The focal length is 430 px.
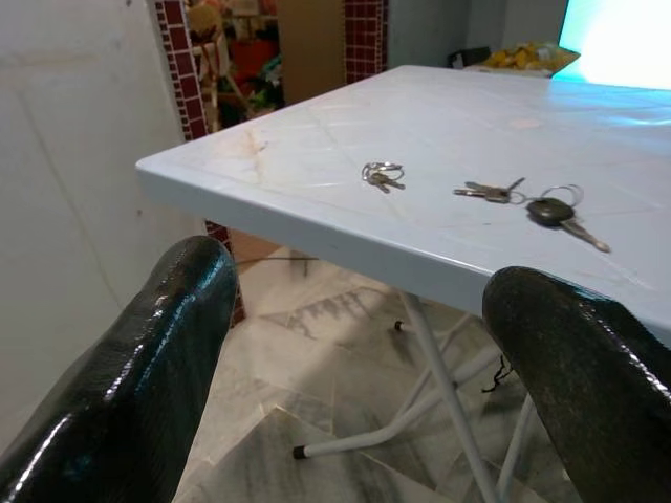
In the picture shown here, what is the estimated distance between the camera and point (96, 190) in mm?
918

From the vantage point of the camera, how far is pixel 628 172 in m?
0.448

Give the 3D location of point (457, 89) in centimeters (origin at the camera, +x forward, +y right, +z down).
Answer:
(87.6, 24.6, -33.8)

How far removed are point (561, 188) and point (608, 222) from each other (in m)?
0.073

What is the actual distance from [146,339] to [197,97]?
107.6 cm

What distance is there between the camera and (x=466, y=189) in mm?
429

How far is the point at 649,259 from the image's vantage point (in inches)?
12.29

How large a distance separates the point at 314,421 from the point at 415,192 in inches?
30.59

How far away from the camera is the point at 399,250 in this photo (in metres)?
0.345

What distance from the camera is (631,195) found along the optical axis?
401 mm

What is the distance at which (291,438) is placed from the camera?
100.0 cm

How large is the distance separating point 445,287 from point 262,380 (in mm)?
905

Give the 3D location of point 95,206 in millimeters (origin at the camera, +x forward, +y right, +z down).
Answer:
(923, -527, -102)

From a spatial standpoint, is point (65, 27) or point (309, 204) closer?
point (309, 204)

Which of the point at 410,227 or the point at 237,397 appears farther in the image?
the point at 237,397

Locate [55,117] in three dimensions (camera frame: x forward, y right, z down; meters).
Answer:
(0.838, -0.560, -0.269)

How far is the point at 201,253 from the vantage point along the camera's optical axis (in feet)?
0.299

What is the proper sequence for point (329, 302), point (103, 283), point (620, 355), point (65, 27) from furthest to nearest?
point (329, 302) → point (103, 283) → point (65, 27) → point (620, 355)

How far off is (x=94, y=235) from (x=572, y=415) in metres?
1.037

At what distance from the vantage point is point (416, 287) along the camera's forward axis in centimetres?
35.2

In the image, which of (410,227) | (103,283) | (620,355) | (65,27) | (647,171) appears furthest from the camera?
(103,283)

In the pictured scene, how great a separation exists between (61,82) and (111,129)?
0.395 ft

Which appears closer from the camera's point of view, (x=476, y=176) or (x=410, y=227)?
(x=410, y=227)
